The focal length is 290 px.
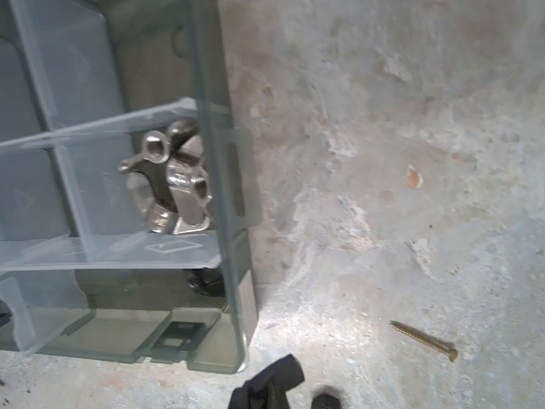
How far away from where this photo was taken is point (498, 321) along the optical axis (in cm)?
16.2

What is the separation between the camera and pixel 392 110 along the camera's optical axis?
0.157 meters

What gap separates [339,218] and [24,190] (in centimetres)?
20.4

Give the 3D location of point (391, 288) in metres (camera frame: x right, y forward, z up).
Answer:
(0.072, 0.173, -0.049)

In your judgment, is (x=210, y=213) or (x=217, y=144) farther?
(x=210, y=213)

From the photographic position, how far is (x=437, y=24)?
14.7cm

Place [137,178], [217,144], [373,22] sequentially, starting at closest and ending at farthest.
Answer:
[217,144] < [373,22] < [137,178]

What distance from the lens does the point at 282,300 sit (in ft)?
0.624

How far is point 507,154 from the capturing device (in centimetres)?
14.9

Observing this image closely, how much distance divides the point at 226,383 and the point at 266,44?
221 mm

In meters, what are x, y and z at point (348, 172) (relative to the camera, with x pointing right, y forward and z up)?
(0.042, 0.167, 0.015)

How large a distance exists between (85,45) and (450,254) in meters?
0.225

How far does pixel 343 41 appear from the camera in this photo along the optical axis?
156 mm

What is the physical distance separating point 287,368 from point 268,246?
0.093m

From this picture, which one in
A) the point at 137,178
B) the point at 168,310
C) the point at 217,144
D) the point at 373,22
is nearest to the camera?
the point at 217,144

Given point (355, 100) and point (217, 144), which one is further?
point (355, 100)

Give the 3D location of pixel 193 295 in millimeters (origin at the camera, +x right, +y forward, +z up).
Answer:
(-59, 205, -64)

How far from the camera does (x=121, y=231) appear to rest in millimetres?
169

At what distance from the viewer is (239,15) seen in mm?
165

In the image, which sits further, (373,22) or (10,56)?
(10,56)

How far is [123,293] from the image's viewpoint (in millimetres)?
220

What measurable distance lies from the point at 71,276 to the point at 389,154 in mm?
238

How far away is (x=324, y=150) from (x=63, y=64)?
13.8 cm
